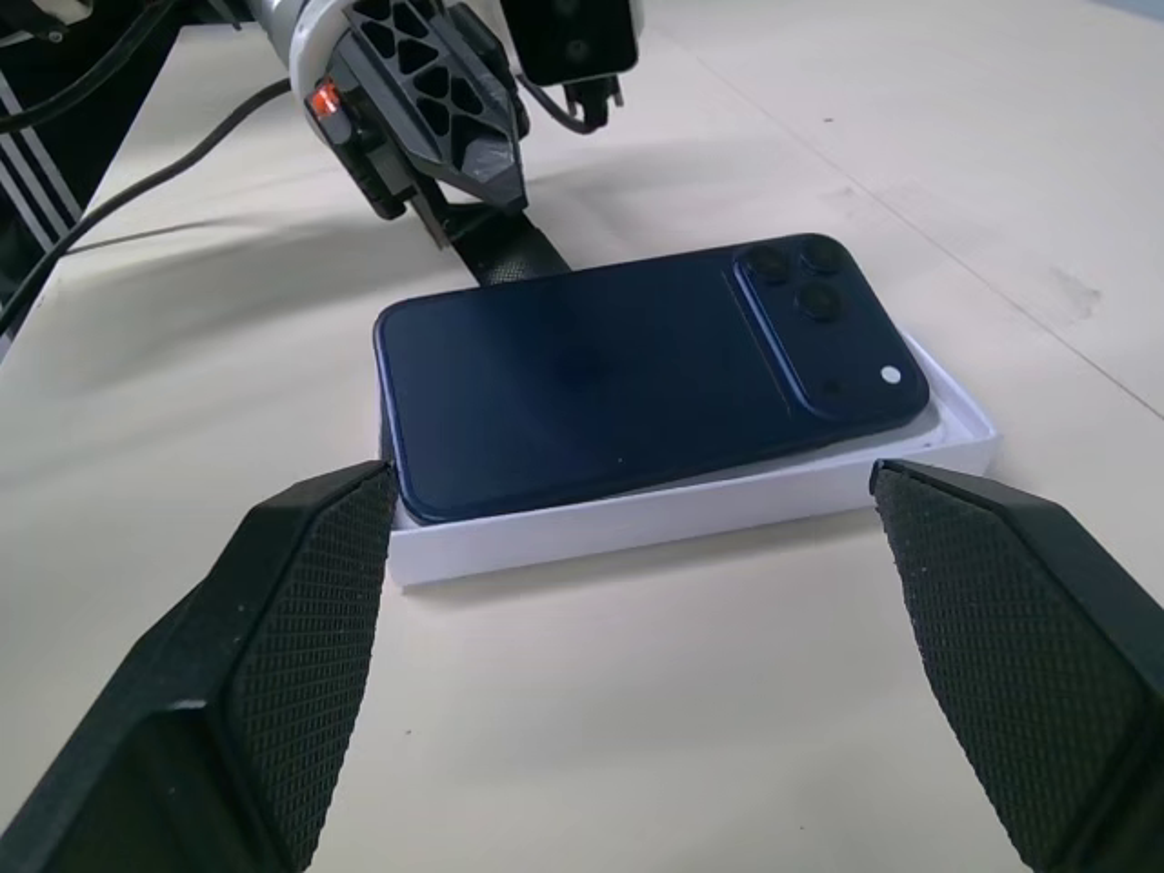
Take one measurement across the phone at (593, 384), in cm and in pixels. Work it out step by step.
Physical span ≈ 15.8 cm
Endpoints: (385, 419), (898, 333)
Apparent span = √((898 − 385)² + (419 − 333)²) = 520 px
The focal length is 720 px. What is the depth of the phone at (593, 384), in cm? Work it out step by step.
Depth = focal length × physical span / apparent span = 720 × 15.8 / 520 = 21.9 cm
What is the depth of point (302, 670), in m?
0.068
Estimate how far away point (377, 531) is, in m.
0.092
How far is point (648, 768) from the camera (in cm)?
15.0
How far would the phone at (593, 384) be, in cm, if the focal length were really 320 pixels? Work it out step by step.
Depth = focal length × physical span / apparent span = 320 × 15.8 / 520 = 9.7 cm
